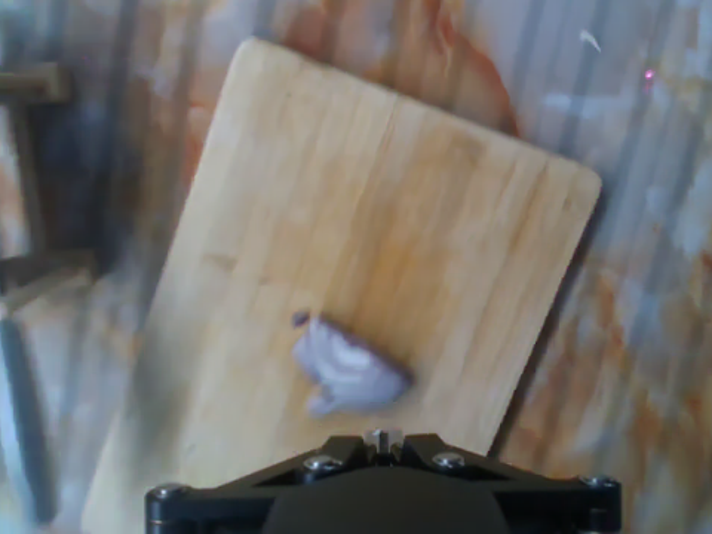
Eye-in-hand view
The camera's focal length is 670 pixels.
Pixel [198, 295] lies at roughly 42.2 cm from the camera.
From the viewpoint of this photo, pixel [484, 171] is 40.5 cm away.
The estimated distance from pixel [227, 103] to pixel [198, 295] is 11.8 cm.
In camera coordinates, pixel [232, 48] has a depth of 41.1 cm.
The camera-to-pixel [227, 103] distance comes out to 39.9 cm.
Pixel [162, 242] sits 43.5 cm from the camera.
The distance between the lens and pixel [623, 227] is 42.7 cm.
